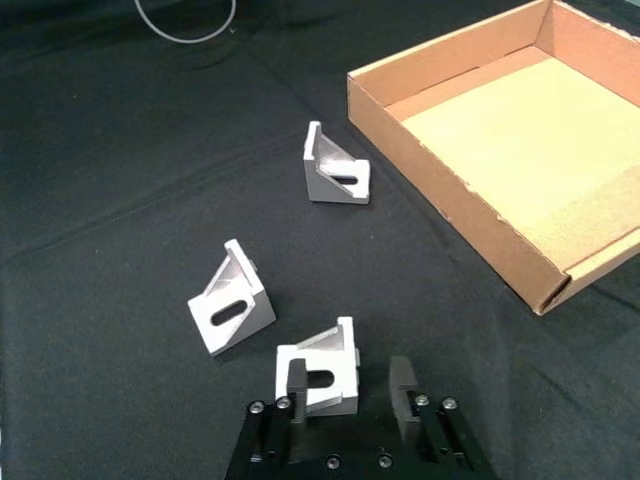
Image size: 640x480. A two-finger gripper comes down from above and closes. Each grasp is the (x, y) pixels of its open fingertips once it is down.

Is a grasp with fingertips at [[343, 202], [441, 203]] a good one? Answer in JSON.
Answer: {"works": false, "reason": "finger_hits_object"}

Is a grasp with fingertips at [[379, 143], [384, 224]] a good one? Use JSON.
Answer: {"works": false, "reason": "misses"}

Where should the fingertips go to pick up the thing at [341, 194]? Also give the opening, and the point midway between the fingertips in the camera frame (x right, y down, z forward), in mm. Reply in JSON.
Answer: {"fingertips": [[334, 211], [339, 140]], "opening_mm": 66, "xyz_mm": [12, -45, 267]}

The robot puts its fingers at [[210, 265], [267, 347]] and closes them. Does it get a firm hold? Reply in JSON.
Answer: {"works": true}

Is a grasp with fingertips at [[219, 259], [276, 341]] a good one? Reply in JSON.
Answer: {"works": true}

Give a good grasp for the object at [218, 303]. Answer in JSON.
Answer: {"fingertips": [[173, 293], [309, 306]]}

